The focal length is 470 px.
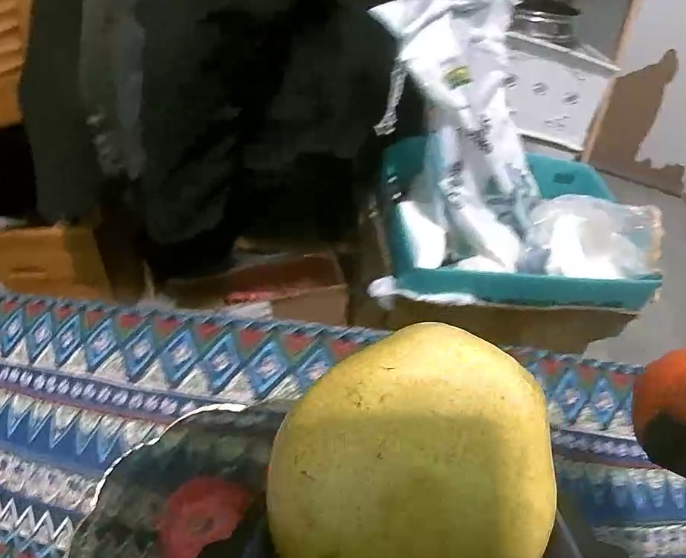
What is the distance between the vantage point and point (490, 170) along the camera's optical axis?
0.503m

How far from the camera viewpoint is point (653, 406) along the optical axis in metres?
0.135

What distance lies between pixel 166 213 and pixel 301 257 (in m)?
0.306

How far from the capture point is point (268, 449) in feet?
1.010

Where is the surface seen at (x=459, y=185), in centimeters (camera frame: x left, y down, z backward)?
(-13.3, -11.3, -52.9)

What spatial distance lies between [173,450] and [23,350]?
0.180 m

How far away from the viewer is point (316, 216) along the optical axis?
29.75 inches

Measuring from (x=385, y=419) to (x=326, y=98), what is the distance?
51.5 cm

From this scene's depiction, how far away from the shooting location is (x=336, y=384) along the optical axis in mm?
97

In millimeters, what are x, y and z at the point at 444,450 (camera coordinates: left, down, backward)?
(-19, 32, -81)

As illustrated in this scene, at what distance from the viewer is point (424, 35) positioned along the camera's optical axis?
418 mm

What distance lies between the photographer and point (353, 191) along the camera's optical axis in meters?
0.613

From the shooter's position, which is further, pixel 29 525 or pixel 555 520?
pixel 29 525

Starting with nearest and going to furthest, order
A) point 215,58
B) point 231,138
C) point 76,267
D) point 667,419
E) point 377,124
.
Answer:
1. point 667,419
2. point 215,58
3. point 377,124
4. point 231,138
5. point 76,267

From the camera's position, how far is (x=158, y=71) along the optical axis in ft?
1.338

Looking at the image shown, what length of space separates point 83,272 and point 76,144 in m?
0.319

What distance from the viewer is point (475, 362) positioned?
0.311ft

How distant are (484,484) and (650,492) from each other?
329 mm

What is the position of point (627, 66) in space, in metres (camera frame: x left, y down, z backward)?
(-0.934, -0.809, -1.289)

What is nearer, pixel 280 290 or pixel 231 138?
pixel 231 138

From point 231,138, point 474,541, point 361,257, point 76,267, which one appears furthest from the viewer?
point 76,267

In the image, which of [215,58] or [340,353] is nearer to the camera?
[340,353]

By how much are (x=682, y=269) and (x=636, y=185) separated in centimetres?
51.7
